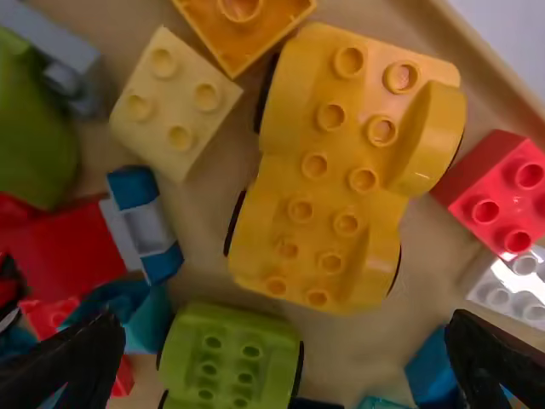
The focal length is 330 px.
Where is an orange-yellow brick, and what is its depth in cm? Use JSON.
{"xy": [248, 29], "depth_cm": 9.6}
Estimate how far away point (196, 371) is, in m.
0.143
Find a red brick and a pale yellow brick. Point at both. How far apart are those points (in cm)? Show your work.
Red brick: pixel (502, 192), depth ≈ 10.7 cm
Pale yellow brick: pixel (174, 102), depth ≈ 10.7 cm
Difference in the image plane ≈ 11.0 cm
Depth difference = 10.7 - 10.7 = 0.0 cm
Total distance = sqrt(difference in the image plane^2 + depth difference^2) = sqrt(11.0^2 + 0.0^2) = 11.0 cm
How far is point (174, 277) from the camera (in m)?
0.156
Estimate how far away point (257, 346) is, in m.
0.136
